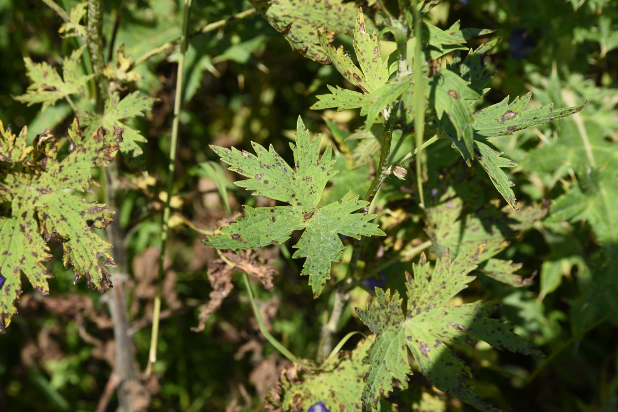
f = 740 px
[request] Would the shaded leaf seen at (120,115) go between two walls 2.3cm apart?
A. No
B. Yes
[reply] A
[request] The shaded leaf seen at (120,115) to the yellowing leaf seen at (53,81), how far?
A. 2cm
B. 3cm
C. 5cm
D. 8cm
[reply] C
